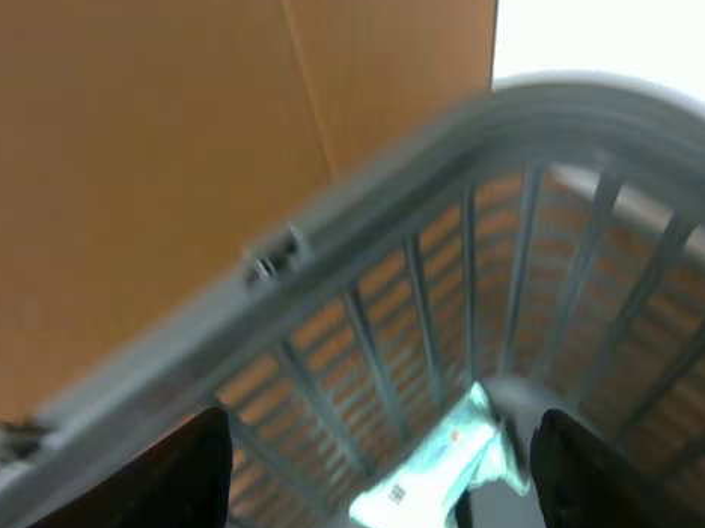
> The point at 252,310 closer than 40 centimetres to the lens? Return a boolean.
True
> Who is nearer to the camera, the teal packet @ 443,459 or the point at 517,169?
point at 517,169
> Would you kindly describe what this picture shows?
A gripper with two dark fingers reaches into a grey plastic basket holding a crumpled teal and white packet, with a brown panelled surface behind it.
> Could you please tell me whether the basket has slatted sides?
Yes, the sides of the basket have slats with gaps between them.
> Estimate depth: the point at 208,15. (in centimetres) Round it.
32
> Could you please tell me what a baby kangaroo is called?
A joey.
